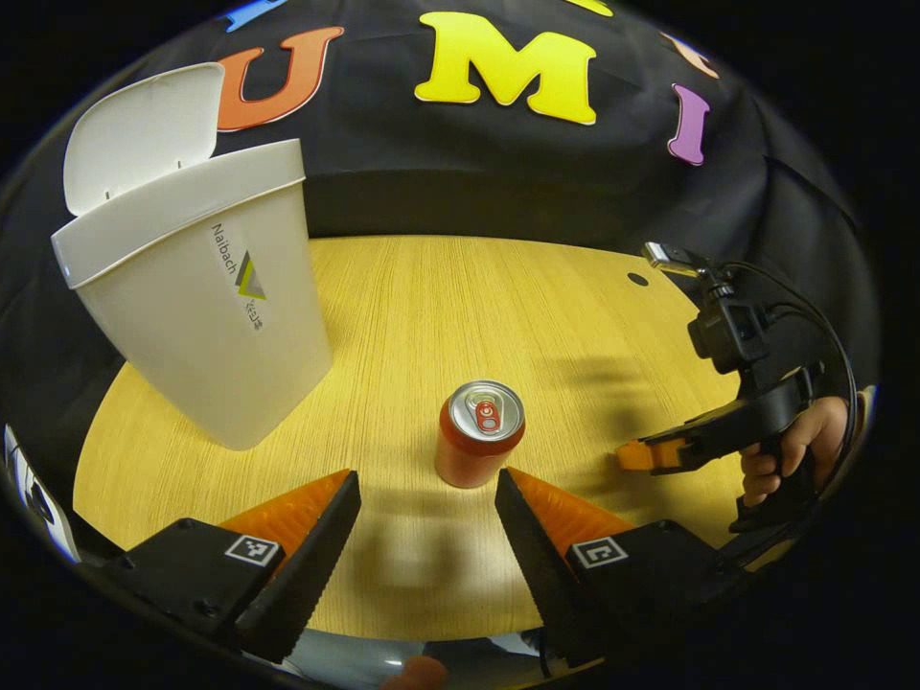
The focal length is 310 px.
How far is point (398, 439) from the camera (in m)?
0.290
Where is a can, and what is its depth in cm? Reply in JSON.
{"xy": [480, 434], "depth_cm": 18.1}
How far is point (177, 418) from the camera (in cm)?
27.3
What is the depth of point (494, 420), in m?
0.188
